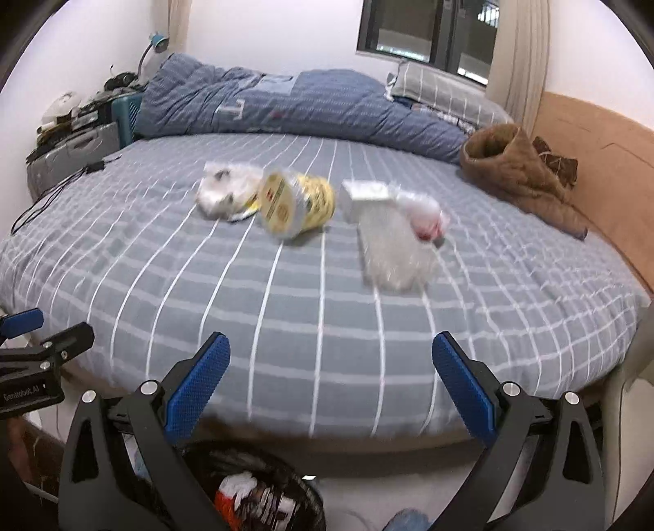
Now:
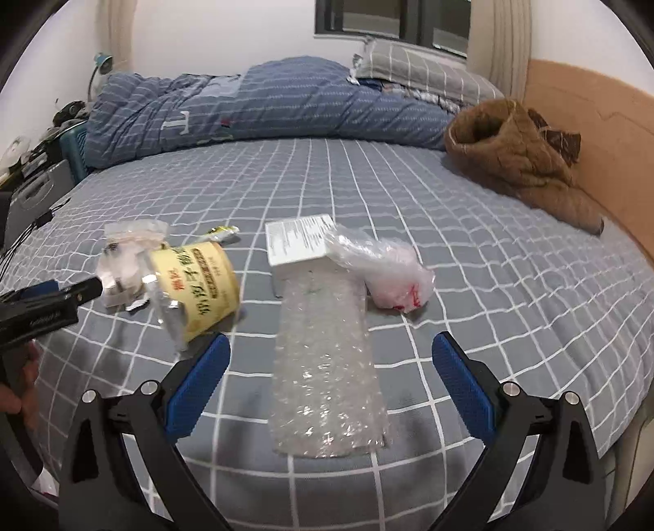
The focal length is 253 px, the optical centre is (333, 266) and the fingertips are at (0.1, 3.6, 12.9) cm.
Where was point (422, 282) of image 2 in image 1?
[442, 221]
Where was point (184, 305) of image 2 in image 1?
[311, 201]
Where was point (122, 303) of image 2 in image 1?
[224, 215]
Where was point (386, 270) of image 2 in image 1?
[422, 210]
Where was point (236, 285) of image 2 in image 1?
[333, 204]
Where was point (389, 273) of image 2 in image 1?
[423, 213]
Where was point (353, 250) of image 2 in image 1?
[403, 196]
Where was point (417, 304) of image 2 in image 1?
[439, 235]
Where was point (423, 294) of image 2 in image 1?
[443, 230]
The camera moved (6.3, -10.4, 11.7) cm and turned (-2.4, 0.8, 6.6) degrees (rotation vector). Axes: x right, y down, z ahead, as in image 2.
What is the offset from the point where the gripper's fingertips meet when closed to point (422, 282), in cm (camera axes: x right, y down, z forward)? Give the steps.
Same point in image 1: (442, 221)
Lens distortion: too large to triangulate
Depth by eye ≈ 20.0 cm
Right of the camera ≈ 7.4 cm
Down from the camera ≈ 1.3 cm
From the fingertips = (right, down, depth) - fingertips = (7.4, 1.3, 20.0) - (0.1, 3.6, 12.9) = (7.3, -2.3, 7.1) cm
Would the fingertips close on that exact spot? no
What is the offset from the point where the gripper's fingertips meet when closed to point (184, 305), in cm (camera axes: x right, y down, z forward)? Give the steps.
Same point in image 1: (311, 201)
Lens distortion: too large to triangulate
Depth by eye ≈ 14.7 cm
Right of the camera ≈ -10.0 cm
Down from the camera ≈ 2.7 cm
From the fingertips = (right, down, depth) - fingertips = (-10.0, 2.7, 14.7) - (0.1, 3.6, 12.9) = (-10.1, -0.9, 1.8) cm
Would the fingertips close on that exact spot? no
